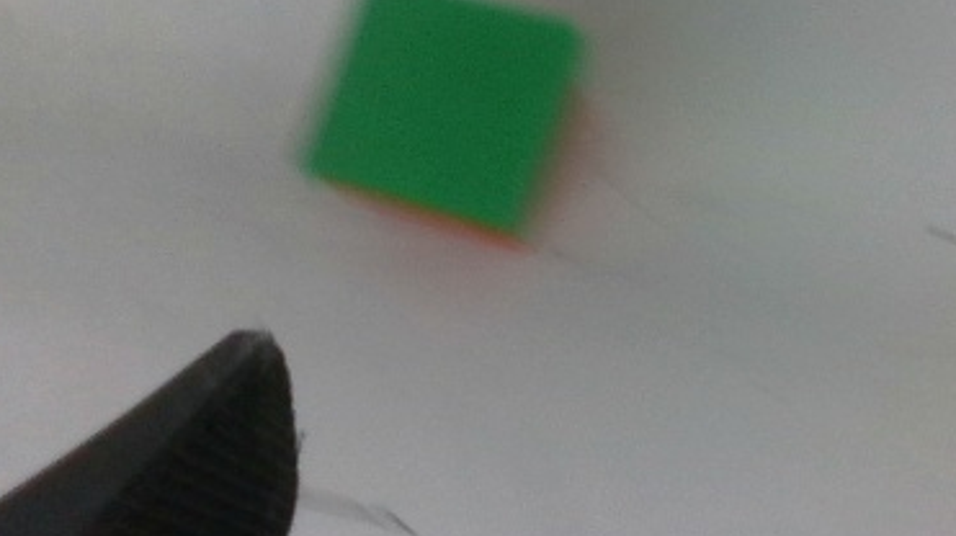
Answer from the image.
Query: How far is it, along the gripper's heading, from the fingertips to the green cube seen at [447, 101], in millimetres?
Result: 141 mm
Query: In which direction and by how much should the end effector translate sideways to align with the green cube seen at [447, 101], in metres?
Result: Left 0.038 m
